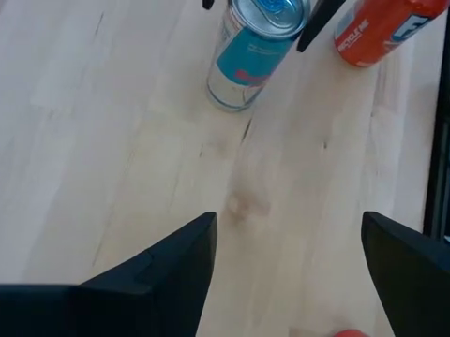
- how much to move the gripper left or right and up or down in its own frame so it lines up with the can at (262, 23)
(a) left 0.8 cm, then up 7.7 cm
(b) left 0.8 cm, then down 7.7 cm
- (a)
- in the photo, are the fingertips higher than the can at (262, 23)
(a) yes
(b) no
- (b)
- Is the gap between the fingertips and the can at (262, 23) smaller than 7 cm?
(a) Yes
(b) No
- (b)
